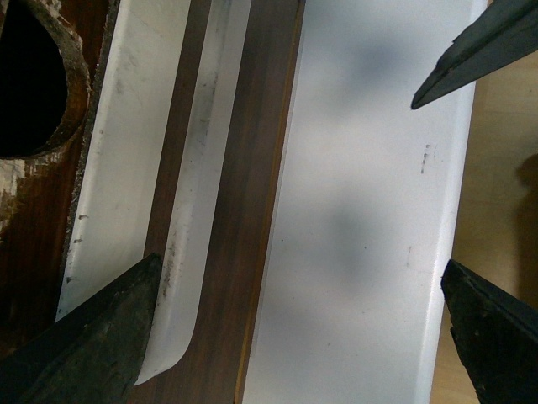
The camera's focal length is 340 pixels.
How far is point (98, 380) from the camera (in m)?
0.071
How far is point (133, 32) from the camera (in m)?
0.098
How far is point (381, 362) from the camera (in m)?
0.229
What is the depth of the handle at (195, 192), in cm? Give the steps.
Actual size ~ 1.2 cm
Edge pixels: (176, 189), (216, 196)
Size in the image = sqrt((216 - 176)**2 + (196 - 189)**2) = 41 px
Distance = focal length * actual size / size in the image = 340 * 1.2 / 41 = 10.0 cm
